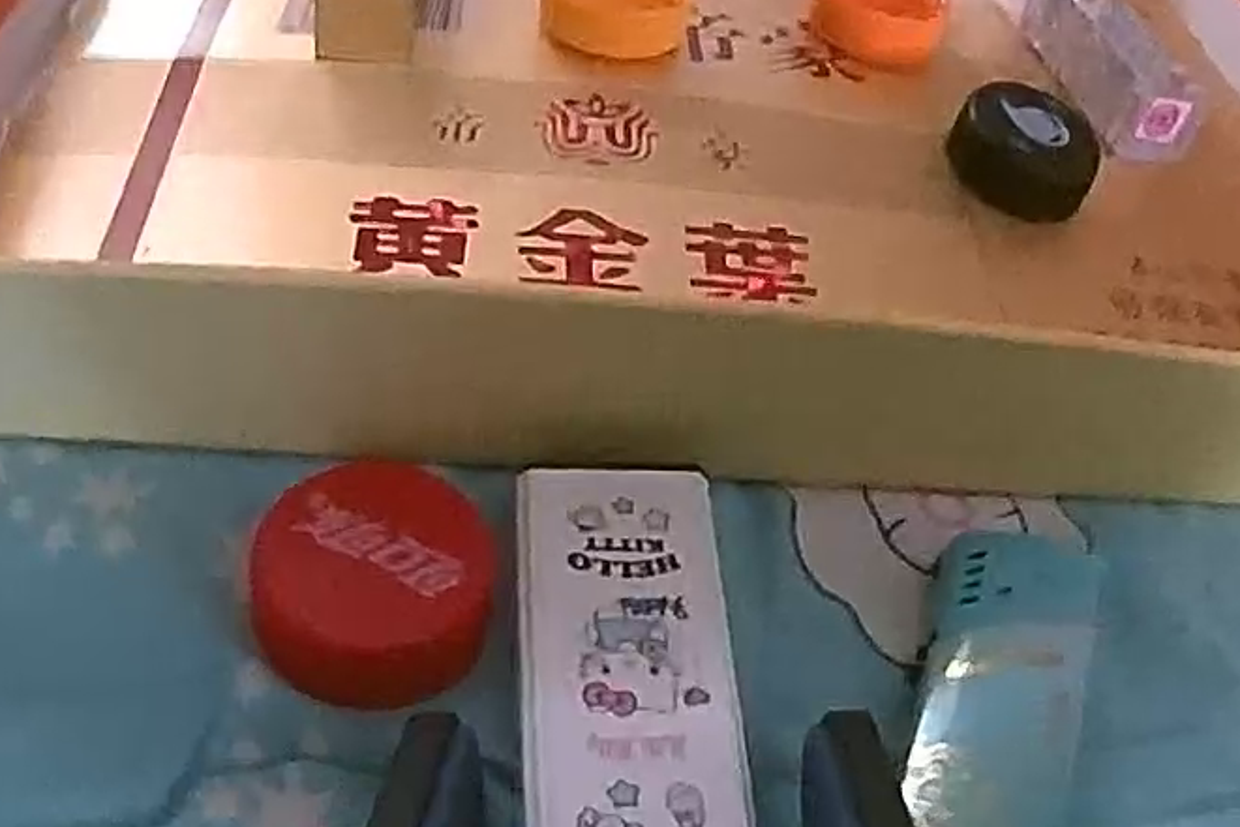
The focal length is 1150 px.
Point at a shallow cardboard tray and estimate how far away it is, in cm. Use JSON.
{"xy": [661, 387], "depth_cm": 14.3}
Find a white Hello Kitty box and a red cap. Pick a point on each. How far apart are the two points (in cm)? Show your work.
White Hello Kitty box: at (651, 790), depth ≈ 11.9 cm
Red cap: at (374, 578), depth ≈ 12.9 cm
Offset across the image ≈ 3.8 cm
Depth offset = 12.9 - 11.9 = 1.0 cm
Straight-line distance = √(offset across the image² + depth offset²) = √(3.8² + 1.0²) = 3.9 cm
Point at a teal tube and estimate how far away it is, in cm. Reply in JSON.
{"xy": [1008, 659], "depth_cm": 13.6}
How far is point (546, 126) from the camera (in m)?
0.202
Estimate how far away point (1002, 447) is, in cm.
15.7
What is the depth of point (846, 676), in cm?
14.3
